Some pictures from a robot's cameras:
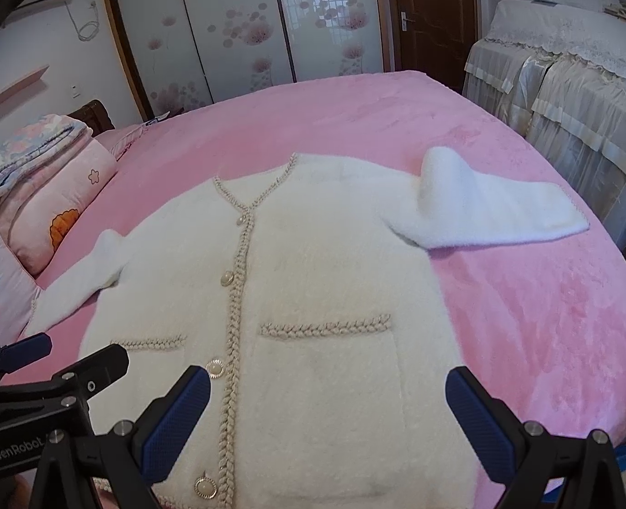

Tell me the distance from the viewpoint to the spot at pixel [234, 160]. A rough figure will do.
about 681 millimeters
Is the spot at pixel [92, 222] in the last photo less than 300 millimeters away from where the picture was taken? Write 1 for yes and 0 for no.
0
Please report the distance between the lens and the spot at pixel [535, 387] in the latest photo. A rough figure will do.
about 198 millimeters
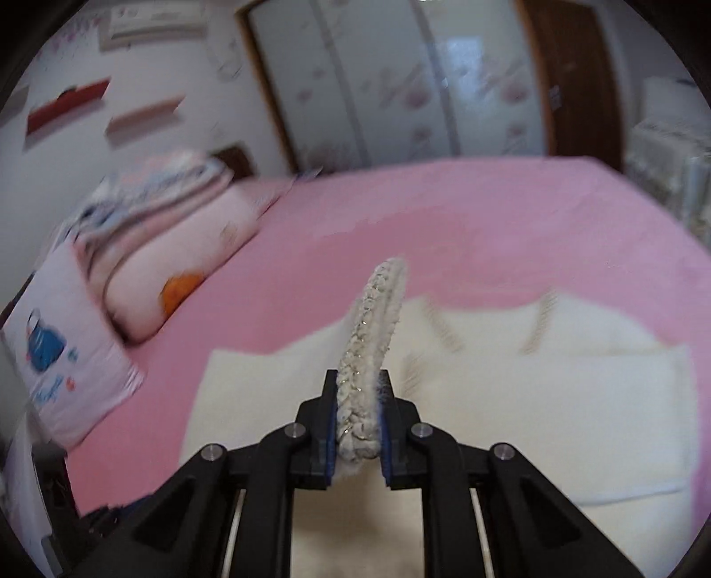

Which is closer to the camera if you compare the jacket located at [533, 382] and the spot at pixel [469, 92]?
the jacket located at [533, 382]
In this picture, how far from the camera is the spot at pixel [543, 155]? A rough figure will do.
about 1355 millimeters
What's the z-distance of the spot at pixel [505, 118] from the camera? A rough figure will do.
about 1304 millimeters
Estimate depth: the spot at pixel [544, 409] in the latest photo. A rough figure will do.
about 213 millimeters
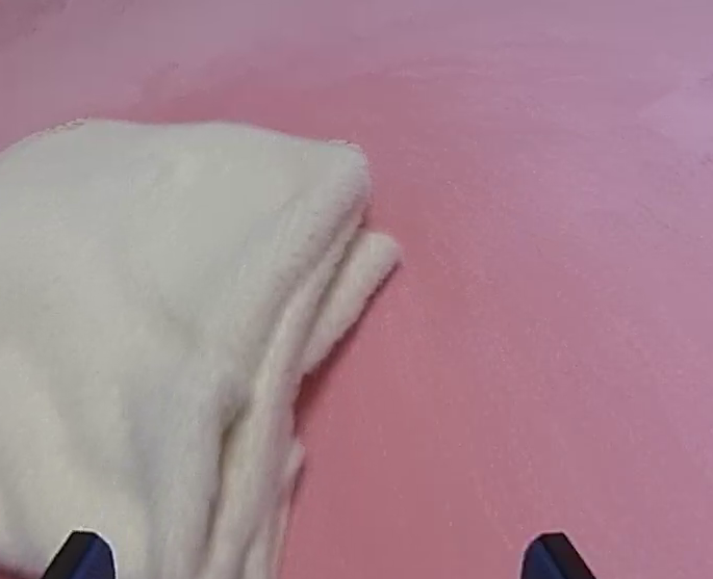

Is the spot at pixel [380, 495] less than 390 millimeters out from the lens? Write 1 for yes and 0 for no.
1
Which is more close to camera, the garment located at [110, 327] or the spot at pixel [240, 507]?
the spot at pixel [240, 507]
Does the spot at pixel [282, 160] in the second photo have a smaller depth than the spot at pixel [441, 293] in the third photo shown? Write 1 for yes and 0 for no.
0
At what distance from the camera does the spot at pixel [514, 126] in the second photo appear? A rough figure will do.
about 1318 millimeters
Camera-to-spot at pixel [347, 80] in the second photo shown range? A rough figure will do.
about 1491 millimeters
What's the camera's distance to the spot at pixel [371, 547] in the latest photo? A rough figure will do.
about 243 millimeters
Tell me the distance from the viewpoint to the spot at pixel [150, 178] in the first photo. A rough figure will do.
about 766 millimeters
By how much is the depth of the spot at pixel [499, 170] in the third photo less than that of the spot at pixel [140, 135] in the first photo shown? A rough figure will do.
963 millimeters
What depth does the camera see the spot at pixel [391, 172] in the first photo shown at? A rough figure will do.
about 489 millimeters
